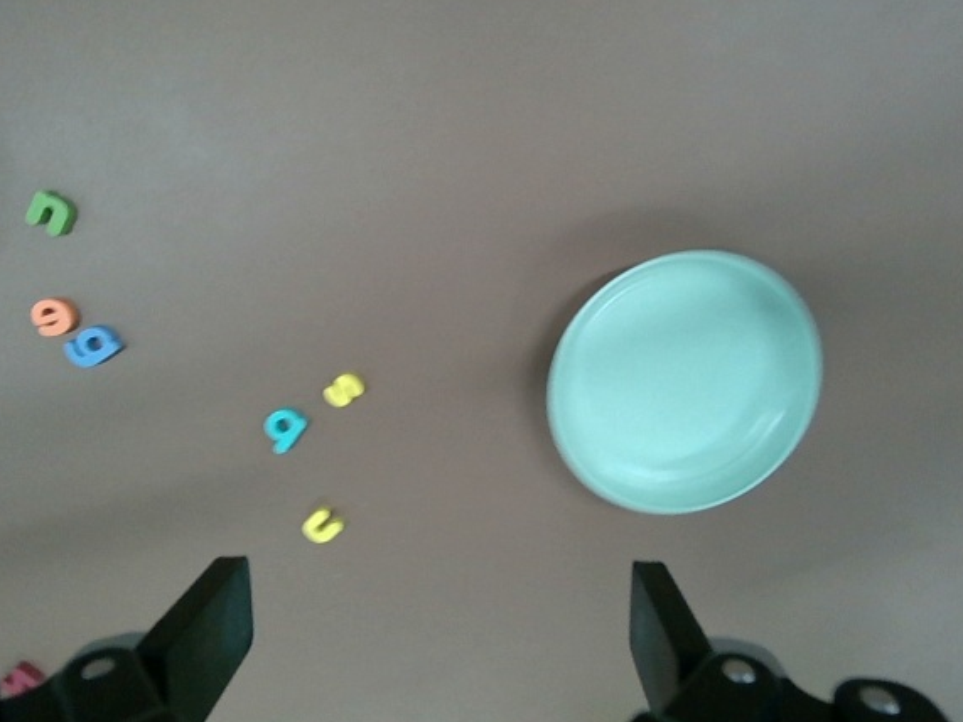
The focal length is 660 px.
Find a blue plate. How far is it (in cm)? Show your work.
Pixel: (682, 393)
Endpoints: (548, 382), (818, 382)
Size in pixels = 818 - 548 = 270 px
Actual size ≈ 19.9 cm
Depth = focal length · actual size / size in pixels = 660 · 19.9 / 270 = 48.6 cm
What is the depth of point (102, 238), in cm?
44.1
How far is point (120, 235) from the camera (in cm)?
44.1
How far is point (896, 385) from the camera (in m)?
0.503
